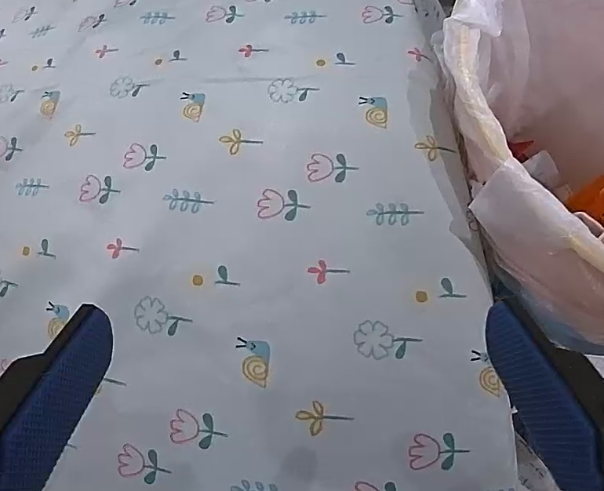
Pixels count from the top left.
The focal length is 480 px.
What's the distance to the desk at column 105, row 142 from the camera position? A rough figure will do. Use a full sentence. From the viewpoint of this photo, the desk at column 105, row 142 is 25 centimetres away.
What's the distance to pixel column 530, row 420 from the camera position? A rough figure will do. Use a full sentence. From the viewpoint of this photo, pixel column 530, row 420 is 9 centimetres away.
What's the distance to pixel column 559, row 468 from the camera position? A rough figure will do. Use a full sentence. From the viewpoint of this photo, pixel column 559, row 468 is 7 centimetres away.
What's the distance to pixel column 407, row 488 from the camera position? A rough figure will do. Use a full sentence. From the viewpoint of this photo, pixel column 407, row 488 is 18 centimetres away.
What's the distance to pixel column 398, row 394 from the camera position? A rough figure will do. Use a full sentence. From the viewpoint of this photo, pixel column 398, row 394 is 19 centimetres away.
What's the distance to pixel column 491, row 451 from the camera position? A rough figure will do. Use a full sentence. From the viewpoint of this photo, pixel column 491, row 451 is 18 centimetres away.
